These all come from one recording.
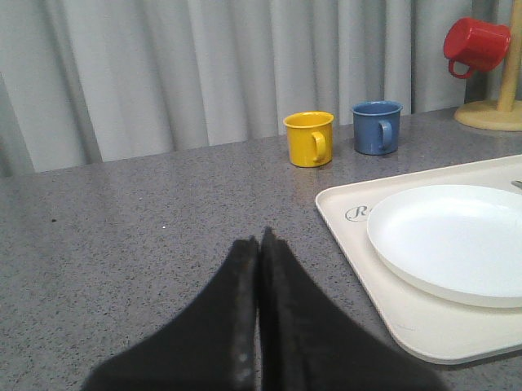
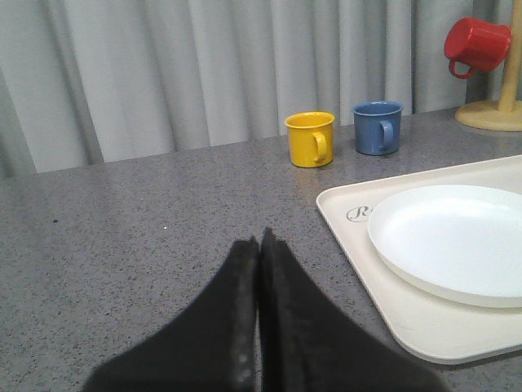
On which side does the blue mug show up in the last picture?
Right
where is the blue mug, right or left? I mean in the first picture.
Right
